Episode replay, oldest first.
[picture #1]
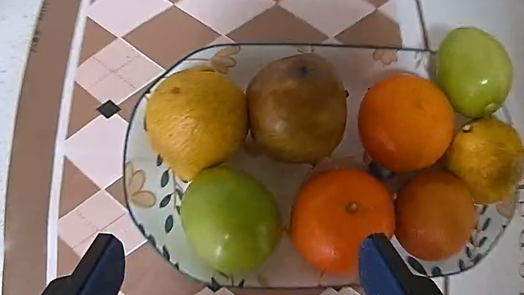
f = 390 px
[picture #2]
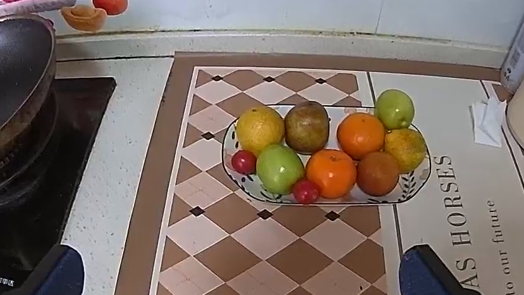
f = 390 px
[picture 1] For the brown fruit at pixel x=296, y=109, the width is 2.2 inches.
